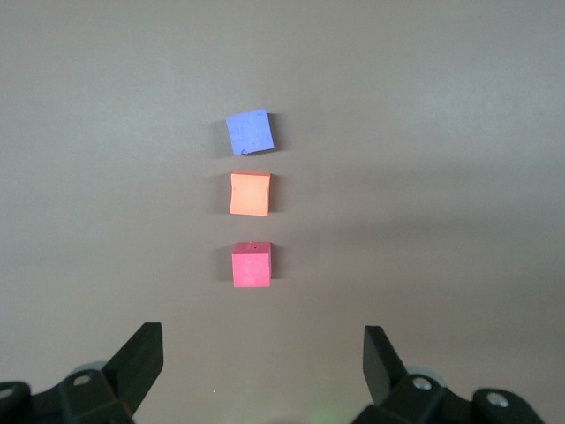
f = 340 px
Is the fingertip distance to the pinkish-red cube seen at [252, 265] shorter than 0.8 m?
[1] No [2] Yes
[2]
Is the fingertip distance to the purple-blue cube seen at [251, 132] shorter than 0.2 m?
[1] No [2] Yes
[1]
Is the fingertip distance to the orange block shorter than 0.27 m?
[1] Yes [2] No
[2]
